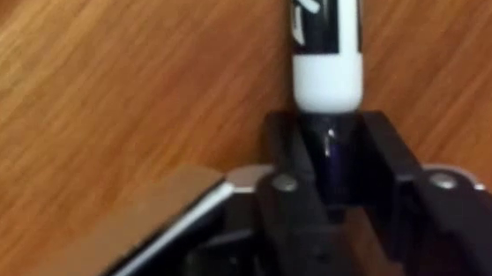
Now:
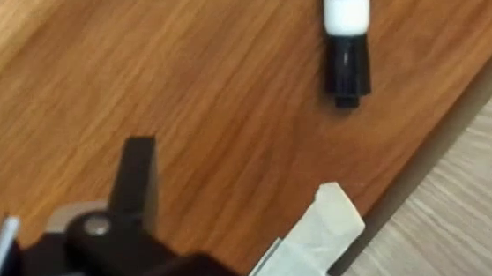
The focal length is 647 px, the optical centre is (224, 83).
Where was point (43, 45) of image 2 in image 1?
[42, 112]
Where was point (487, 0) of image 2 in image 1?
out of view
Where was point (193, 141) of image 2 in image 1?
hidden
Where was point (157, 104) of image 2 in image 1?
hidden
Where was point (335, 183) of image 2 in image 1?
out of view
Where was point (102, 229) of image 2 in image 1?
on the gripper
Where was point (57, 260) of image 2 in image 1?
on the gripper
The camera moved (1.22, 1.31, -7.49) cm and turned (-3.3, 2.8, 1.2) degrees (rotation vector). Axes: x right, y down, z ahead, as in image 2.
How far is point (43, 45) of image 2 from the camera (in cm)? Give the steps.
Same point in image 1: (42, 112)
Lens distortion: small
Corrected for the turn = (42, 112) rotated by (3.3, -2.8, -1.2) degrees = (8, 79)
Parallax in x = 8 - 43 = -35 px
Pixels from centre = 8 - 224 = -216 px
Depth = (focal length × move right - pixels from centre × move ahead) / parallax = (647 × 1.22 - (-216) × (-7.49)) / (-35) = (789.34 - 1617.84) / (-35) = -828.5 / (-35) = 23.7 cm
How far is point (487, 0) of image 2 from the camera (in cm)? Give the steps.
Same point in image 1: out of view, so can't triangulate
Estimated depth ≈ 26.0 cm
